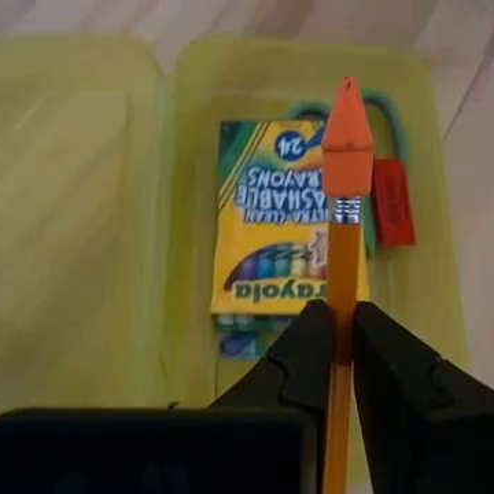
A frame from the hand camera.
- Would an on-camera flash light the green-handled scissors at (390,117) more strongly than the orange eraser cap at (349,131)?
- no
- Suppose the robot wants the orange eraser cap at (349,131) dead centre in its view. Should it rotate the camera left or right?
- right
